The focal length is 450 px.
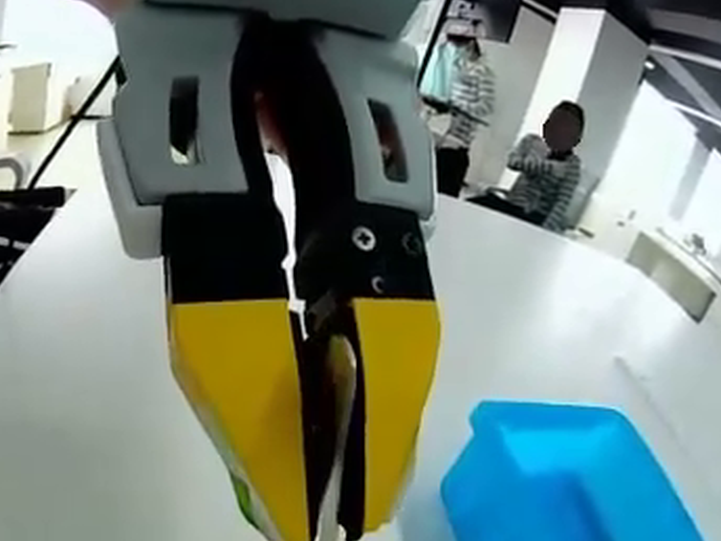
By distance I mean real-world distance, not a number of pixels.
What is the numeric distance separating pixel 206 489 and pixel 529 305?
398mm

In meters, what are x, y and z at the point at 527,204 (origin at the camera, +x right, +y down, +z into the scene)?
(0.864, -0.372, 2.190)

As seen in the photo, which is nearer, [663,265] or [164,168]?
[164,168]

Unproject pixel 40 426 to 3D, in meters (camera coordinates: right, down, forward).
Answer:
(-0.143, 0.063, 0.151)

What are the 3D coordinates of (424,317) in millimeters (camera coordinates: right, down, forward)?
(13, 9, 90)

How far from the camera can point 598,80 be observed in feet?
11.385

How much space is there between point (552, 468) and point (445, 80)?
72.41 inches

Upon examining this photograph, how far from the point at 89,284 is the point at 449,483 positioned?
251mm

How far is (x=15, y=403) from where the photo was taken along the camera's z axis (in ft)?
0.508

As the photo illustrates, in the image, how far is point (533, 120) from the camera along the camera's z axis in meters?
4.031

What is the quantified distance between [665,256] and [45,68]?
5.000 meters

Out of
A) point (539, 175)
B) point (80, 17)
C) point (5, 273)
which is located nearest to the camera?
point (5, 273)

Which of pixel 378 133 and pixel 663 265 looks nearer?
pixel 378 133

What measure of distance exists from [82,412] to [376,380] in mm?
162

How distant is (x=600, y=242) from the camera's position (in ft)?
9.857

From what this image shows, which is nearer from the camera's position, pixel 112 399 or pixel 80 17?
pixel 112 399

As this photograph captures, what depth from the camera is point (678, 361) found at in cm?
51.8

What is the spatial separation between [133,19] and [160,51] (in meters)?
0.015

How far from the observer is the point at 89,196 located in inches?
15.01

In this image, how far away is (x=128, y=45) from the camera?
0.085 meters

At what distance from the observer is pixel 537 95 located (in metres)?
3.998

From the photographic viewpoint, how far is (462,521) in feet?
0.566

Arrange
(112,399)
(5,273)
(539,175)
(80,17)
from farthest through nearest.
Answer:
1. (80,17)
2. (539,175)
3. (5,273)
4. (112,399)
